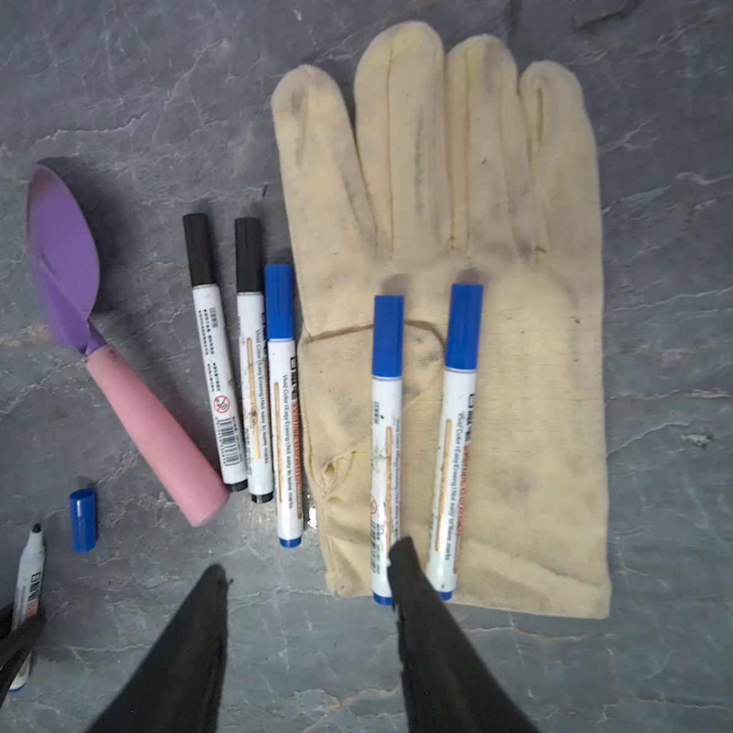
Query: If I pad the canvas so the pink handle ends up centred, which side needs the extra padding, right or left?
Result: Left.
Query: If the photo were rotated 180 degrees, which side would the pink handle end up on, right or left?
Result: Right.
